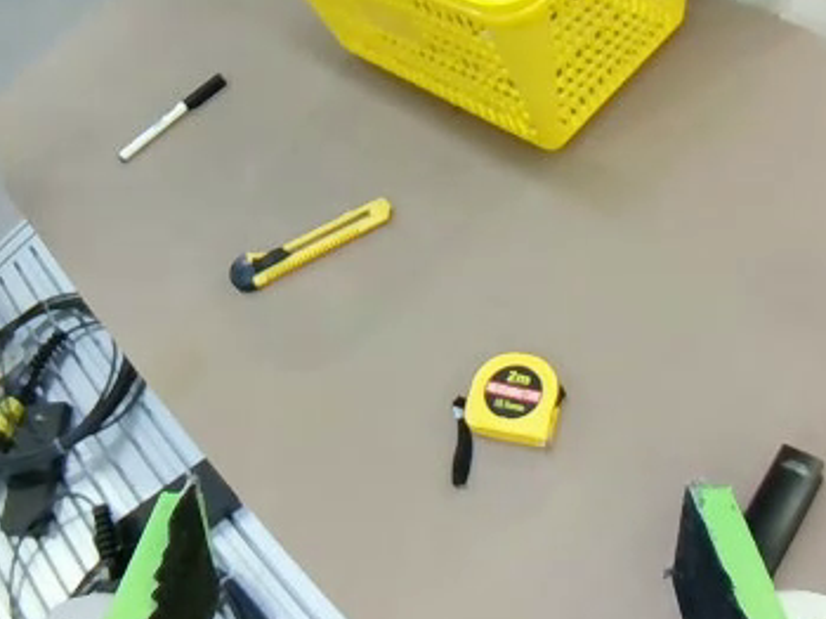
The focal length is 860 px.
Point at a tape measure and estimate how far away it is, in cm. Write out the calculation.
Pixel: (515, 395)
Edges: (458, 431), (558, 383)
Apparent size = sqrt((558 - 458)^2 + (431 - 383)^2) = 111 px
Real size ≈ 7.4 cm
Distance = focal length * real size / apparent size = 860 * 7.4 / 111 = 57.3 cm
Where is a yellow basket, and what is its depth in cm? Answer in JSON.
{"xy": [525, 1], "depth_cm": 51.4}
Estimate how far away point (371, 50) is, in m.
0.77
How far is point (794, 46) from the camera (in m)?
0.68
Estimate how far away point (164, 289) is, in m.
0.72
